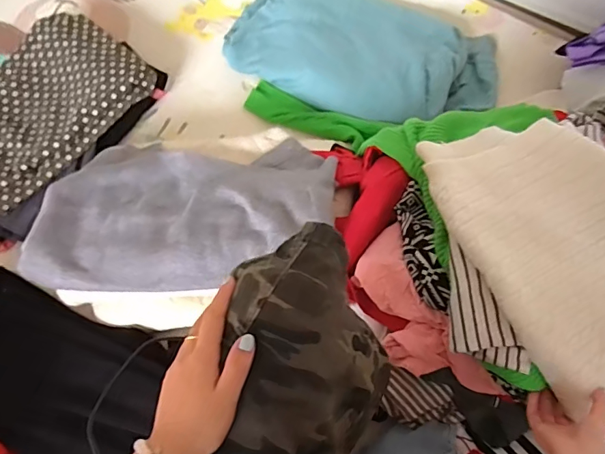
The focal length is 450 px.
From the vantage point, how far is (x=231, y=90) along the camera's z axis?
0.997 meters

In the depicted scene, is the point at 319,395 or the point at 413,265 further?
the point at 413,265

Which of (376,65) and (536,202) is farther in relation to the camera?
(376,65)

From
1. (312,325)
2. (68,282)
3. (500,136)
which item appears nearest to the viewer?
(312,325)

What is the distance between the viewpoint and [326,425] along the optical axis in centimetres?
39.5

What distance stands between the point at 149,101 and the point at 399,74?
495 millimetres

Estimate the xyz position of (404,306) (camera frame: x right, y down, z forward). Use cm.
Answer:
(14.8, 11.4, 61.7)

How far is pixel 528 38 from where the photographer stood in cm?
93.3

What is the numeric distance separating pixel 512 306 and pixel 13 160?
0.878 m

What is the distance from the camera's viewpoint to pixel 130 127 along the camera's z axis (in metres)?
0.984

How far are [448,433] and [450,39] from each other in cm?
74.7

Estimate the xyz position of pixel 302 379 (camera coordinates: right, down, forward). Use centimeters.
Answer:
(0.1, 13.3, 37.8)

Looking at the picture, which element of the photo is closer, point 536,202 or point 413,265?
point 536,202

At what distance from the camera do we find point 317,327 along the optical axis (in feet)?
1.275

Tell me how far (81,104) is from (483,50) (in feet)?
2.574

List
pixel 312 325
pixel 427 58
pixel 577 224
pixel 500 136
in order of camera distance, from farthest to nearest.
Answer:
pixel 427 58 → pixel 500 136 → pixel 577 224 → pixel 312 325

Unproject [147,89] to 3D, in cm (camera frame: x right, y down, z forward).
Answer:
(-28.5, -25.6, 96.2)

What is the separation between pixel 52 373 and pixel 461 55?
1.017 m

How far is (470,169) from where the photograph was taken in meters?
0.556

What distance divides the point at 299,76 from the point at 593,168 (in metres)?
0.593

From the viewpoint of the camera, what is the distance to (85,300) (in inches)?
31.89

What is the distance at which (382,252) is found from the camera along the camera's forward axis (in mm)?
660

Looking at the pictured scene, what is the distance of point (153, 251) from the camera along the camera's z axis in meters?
0.732
